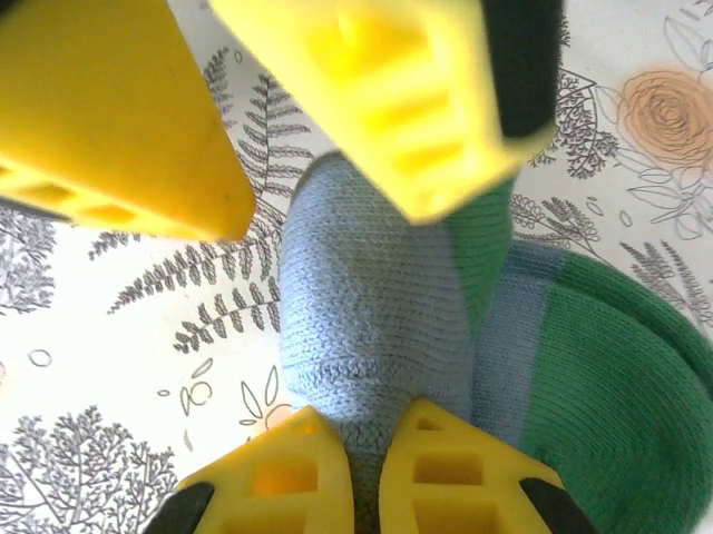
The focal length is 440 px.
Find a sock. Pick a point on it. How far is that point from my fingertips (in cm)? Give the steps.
Where the fingertips would meet: at (365, 432), depth: about 9.3 cm
Sock: at (384, 308), depth: about 8.4 cm
Forward = object depth - fingertip depth = 8.4 - 9.3 = -0.9 cm
Right of the fingertips: about 0.4 cm
Down from the fingertips: about -2.7 cm
Distance = sqrt(forward^2 + right^2 + down^2) = sqrt((-0.9)^2 + 0.4^2 + (-2.7)^2) = 2.9 cm
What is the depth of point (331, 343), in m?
0.08
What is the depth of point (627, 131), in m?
0.15
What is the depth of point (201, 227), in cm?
9.2
